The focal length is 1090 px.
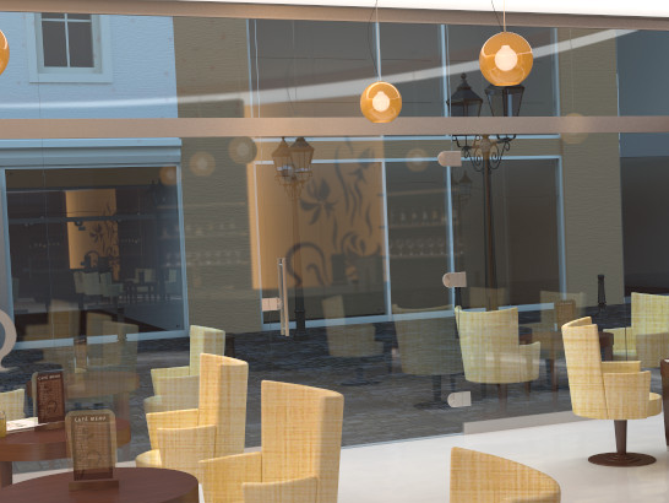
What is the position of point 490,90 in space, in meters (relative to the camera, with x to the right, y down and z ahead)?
(1.31, -1.34, 9.14)

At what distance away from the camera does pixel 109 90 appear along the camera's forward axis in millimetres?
8045

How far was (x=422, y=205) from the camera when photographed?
892 cm

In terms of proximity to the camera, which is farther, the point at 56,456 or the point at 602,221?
the point at 602,221

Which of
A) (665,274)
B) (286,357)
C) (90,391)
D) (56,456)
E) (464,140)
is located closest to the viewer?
(56,456)

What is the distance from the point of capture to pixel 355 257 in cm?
871

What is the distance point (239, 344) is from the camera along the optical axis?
27.5ft

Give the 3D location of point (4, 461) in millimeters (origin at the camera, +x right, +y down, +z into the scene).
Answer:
(-1770, 1127, 5800)

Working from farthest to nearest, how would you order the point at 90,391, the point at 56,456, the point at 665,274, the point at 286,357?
the point at 665,274
the point at 286,357
the point at 90,391
the point at 56,456

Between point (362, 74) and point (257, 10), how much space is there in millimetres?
968

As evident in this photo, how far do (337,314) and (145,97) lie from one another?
7.35ft

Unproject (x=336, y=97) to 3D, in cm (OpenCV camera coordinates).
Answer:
(2, -121, 866)

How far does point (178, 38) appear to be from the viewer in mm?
8219

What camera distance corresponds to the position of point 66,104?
793cm

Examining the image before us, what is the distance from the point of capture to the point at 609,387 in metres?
7.44

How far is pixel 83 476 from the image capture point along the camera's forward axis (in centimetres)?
457

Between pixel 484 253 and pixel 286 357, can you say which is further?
pixel 484 253

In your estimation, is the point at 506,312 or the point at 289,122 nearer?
the point at 289,122

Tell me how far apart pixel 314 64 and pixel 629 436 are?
388 cm

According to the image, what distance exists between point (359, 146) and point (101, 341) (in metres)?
2.54

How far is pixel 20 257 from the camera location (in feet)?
25.6

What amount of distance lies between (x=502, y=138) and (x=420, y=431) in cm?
255

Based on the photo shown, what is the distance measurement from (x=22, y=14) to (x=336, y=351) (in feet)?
11.3
